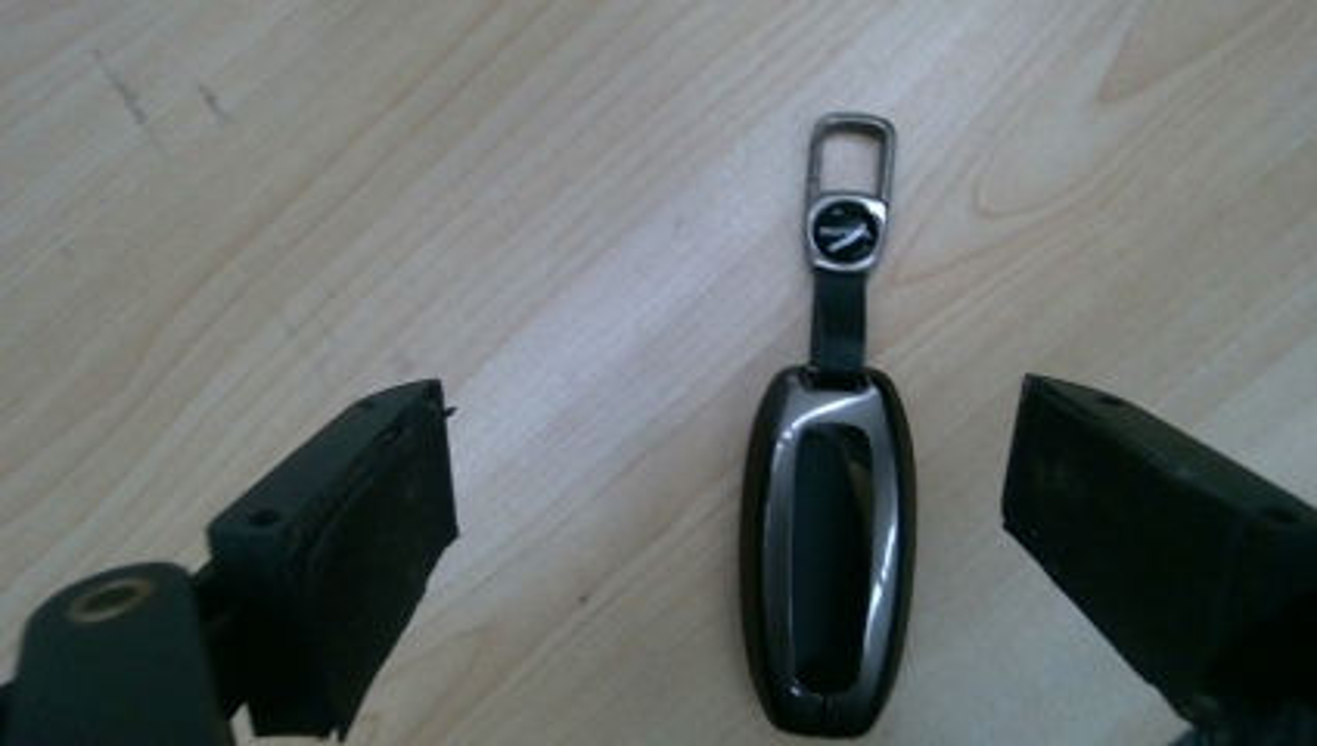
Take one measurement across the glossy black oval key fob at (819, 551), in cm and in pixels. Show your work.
True size ≈ 3.9 cm
Edges: (744, 549), (911, 555)
Size in pixels = √((911 − 744)² + (555 − 549)²) = 167 px
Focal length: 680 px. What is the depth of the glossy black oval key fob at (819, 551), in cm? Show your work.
Depth = focal length × true size ÷ size in pixels = 680 × 3.9 ÷ 167 = 15.9 cm
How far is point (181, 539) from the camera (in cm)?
19.5
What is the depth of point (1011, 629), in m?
0.168
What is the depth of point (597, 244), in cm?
18.6
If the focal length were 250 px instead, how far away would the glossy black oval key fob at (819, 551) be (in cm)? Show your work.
Depth = focal length × true size ÷ size in pixels = 250 × 3.9 ÷ 167 = 5.8 cm
